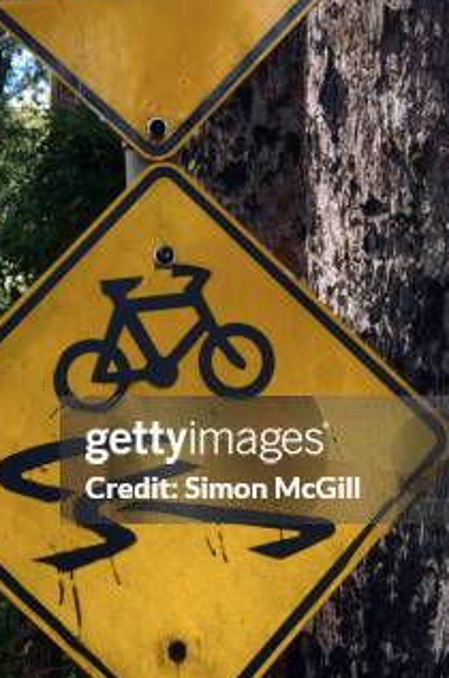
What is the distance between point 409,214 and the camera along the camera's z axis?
9.58 ft

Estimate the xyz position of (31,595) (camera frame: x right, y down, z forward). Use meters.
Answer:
(-0.33, 0.44, 2.32)

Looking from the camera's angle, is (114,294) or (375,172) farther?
(375,172)

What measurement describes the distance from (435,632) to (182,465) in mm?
769

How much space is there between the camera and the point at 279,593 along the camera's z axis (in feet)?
7.61

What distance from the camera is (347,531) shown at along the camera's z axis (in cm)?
235

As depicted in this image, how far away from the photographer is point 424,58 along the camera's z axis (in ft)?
9.59

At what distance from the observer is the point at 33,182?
929cm

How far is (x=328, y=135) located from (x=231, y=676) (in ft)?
4.21

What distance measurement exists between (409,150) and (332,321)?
0.74 metres

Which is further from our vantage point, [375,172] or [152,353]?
[375,172]

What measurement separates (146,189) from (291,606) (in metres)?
0.75

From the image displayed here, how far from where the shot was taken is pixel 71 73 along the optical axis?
92.5 inches

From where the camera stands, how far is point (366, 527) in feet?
7.77

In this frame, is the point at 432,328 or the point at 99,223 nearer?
the point at 99,223

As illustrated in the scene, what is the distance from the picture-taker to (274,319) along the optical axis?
2.31m

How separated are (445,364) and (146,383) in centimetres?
84

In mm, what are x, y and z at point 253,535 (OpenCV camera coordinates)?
(48, 333, 2328)

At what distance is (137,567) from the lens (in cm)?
231

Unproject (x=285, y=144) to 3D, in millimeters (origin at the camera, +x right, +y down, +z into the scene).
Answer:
(214, -681, 4700)

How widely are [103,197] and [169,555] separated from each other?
678 centimetres
